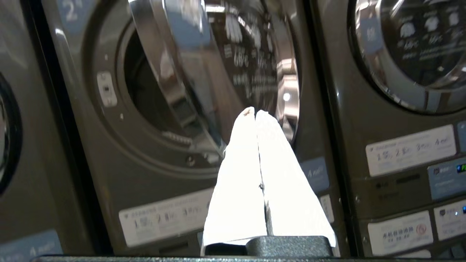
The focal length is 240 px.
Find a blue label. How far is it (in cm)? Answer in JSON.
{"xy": [313, 166], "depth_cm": 67.7}
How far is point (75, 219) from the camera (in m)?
0.605
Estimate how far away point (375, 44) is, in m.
0.653
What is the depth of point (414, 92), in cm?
67.2
